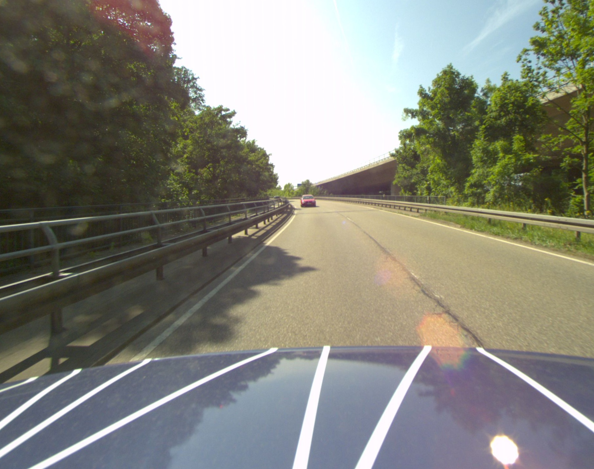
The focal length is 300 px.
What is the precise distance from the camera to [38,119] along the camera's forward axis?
11.7 meters

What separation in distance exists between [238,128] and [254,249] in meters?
25.1

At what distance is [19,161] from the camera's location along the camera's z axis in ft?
35.2

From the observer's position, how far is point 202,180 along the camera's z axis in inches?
1195

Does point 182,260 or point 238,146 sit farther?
point 238,146

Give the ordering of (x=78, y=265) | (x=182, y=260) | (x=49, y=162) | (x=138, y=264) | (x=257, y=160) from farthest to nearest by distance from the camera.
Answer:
(x=257, y=160)
(x=49, y=162)
(x=78, y=265)
(x=182, y=260)
(x=138, y=264)

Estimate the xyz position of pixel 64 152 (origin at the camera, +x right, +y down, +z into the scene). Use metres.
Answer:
(-9.64, -3.47, 13.07)

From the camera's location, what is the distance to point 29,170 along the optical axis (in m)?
10.8

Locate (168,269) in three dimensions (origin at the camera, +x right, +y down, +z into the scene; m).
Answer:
(-2.12, 0.55, 5.27)

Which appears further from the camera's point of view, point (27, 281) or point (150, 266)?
point (27, 281)

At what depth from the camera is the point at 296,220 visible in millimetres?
19361

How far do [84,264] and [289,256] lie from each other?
182 inches

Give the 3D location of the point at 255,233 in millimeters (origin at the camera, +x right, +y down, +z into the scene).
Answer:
(-1745, -79, 12694)

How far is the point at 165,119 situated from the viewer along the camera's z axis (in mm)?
17603

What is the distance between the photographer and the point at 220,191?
29169 mm

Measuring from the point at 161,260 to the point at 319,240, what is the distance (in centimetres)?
659

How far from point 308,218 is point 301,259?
12413 millimetres

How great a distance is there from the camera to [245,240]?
10900 millimetres

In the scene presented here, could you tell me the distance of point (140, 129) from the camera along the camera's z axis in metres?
17.7

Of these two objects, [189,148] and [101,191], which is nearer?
[101,191]

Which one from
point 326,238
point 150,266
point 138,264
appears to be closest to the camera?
point 138,264

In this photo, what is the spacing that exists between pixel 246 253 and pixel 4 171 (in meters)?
8.75

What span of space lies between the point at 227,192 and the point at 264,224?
1701 cm
